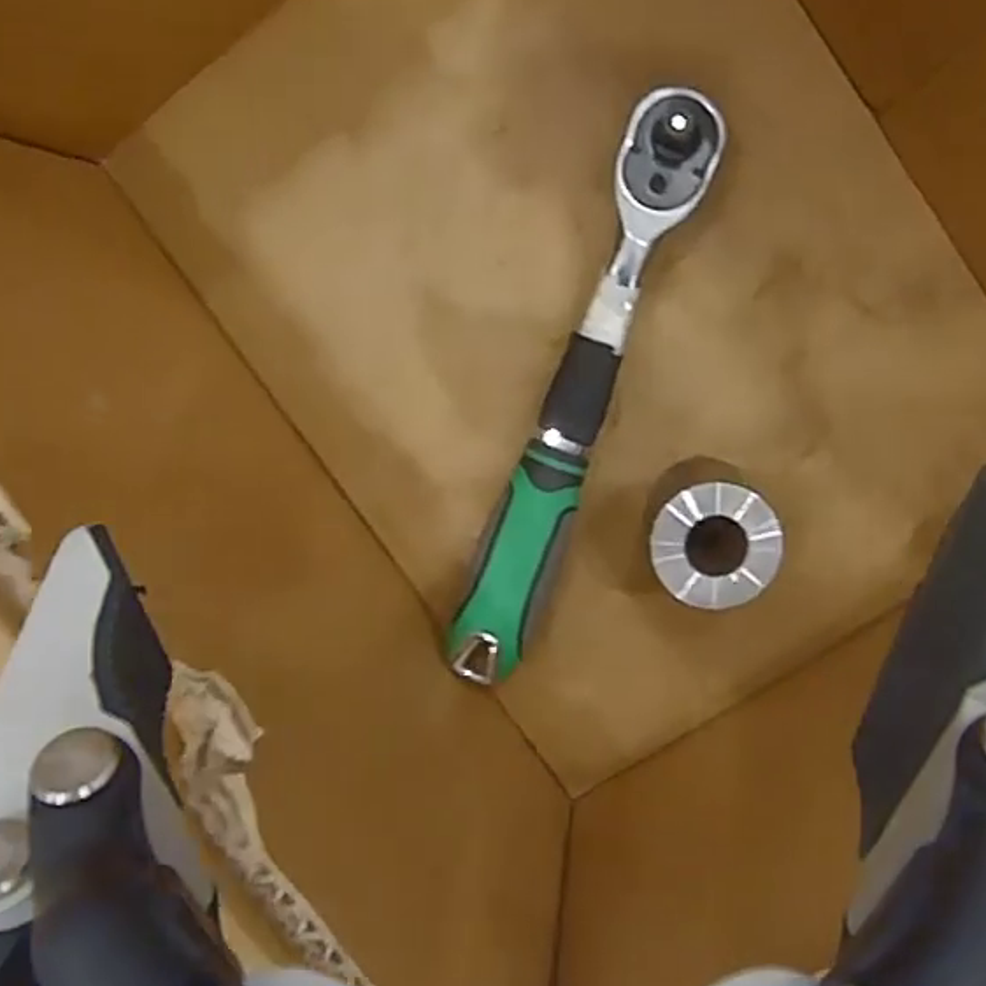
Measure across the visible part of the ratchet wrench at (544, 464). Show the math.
Real size ≈ 20.6 cm
Edge pixels: (459, 679), (694, 91)
Size in pixels = √((694 - 459)² + (679 - 91)²) = 633 px
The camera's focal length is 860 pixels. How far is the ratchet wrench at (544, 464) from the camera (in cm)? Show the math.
Depth = focal length · real size / size in pixels = 860 · 20.6 / 633 = 28.0 cm
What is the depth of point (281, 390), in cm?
29.4
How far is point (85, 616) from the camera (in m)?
0.098
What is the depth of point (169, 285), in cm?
27.7
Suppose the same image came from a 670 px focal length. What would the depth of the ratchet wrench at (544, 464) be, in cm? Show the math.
Depth = focal length · real size / size in pixels = 670 · 20.6 / 633 = 21.8 cm
